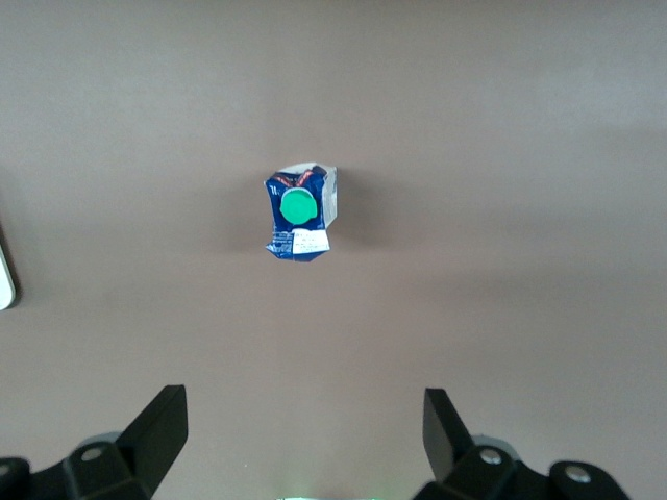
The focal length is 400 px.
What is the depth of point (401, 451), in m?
0.681
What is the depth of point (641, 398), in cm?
64.1
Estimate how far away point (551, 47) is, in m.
0.511
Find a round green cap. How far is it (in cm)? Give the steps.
Position in the image: (297, 203)
Endpoints: (288, 189), (307, 221)
Span in pixels = √((307 − 288)² + (221 − 189)²) = 37 px
True span ≈ 3.4 cm
Depth = focal length × true span ÷ span in pixels = 400 × 3.4 ÷ 37 = 36.8 cm
